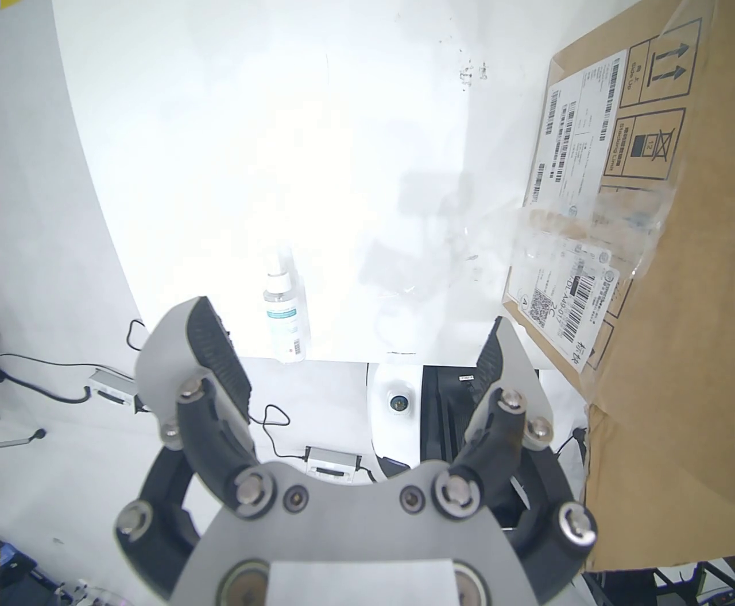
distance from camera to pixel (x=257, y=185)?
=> about 28.5 centimetres
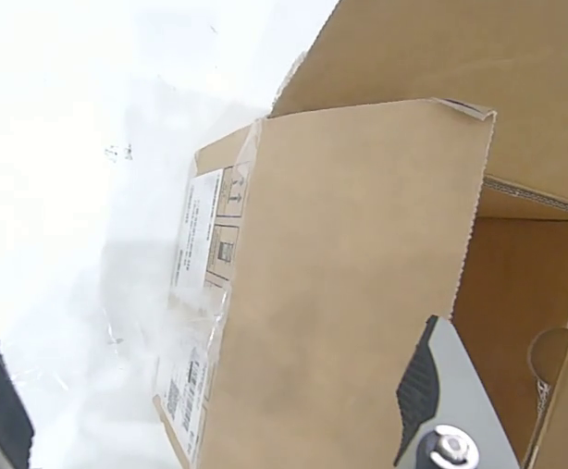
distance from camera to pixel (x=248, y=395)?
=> about 23.5 centimetres
